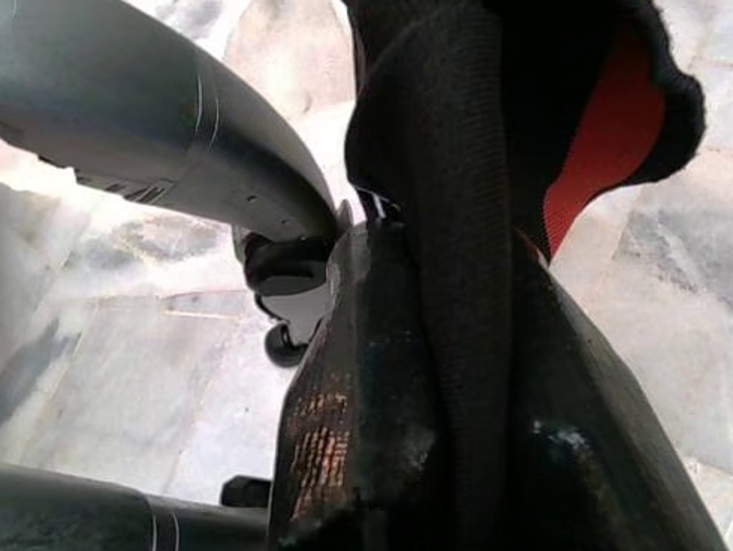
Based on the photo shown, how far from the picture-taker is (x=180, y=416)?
2.837ft

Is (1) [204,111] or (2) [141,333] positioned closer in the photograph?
(1) [204,111]

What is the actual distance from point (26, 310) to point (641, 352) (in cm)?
93.5

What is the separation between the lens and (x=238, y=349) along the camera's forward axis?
880 mm

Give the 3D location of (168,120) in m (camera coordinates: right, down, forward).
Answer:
(-0.108, -0.084, 0.329)

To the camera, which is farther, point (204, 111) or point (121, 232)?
point (121, 232)

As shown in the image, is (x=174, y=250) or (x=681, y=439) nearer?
(x=681, y=439)

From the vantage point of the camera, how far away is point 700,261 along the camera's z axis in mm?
796

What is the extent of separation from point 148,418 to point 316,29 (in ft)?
2.271

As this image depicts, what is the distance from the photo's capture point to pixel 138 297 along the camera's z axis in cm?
94.6

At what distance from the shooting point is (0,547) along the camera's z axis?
225mm

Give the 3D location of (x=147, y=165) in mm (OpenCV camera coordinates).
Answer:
(-125, -62, 342)

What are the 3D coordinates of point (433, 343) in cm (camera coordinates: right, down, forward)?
(0.7, 0.7, 6.4)

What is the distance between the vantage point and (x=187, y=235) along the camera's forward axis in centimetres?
96.4

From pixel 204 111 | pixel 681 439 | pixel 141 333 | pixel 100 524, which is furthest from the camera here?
pixel 141 333

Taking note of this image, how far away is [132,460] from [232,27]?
745 millimetres

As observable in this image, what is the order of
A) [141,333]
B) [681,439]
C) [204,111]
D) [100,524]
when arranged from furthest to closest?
[141,333], [681,439], [204,111], [100,524]

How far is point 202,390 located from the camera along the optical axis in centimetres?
87.1

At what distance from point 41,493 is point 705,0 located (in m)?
1.086

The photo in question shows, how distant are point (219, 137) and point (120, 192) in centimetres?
6.8

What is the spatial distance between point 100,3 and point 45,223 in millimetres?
839

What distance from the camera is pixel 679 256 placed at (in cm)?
80.4

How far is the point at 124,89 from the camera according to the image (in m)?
0.305
